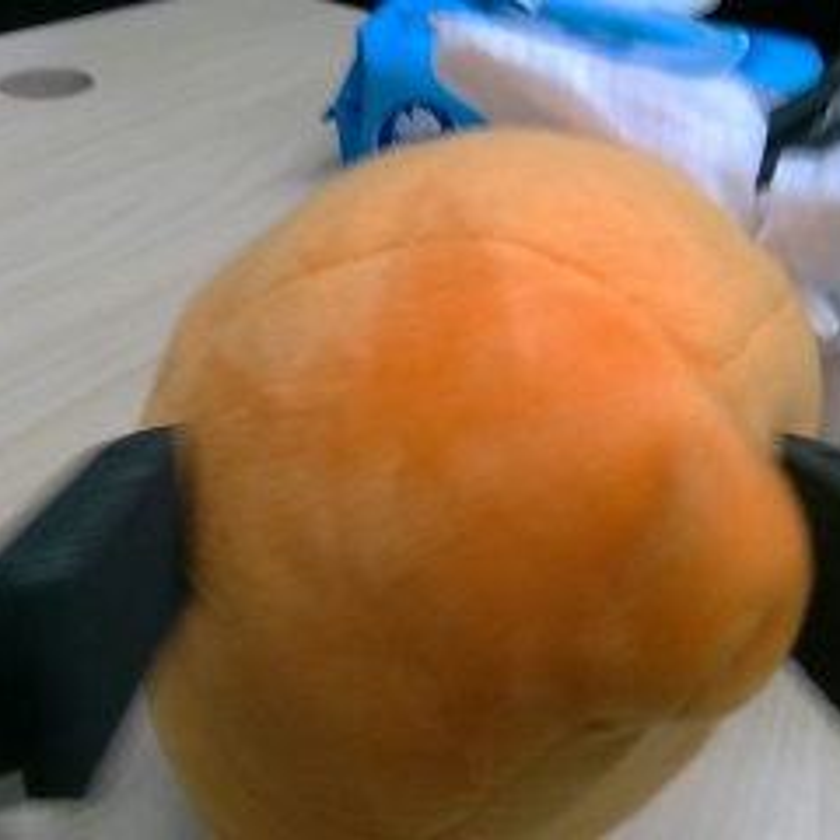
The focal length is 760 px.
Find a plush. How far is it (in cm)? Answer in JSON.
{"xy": [477, 474], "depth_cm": 7.1}
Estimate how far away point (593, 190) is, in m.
0.085
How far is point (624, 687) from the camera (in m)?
0.071
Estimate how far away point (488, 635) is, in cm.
7.1
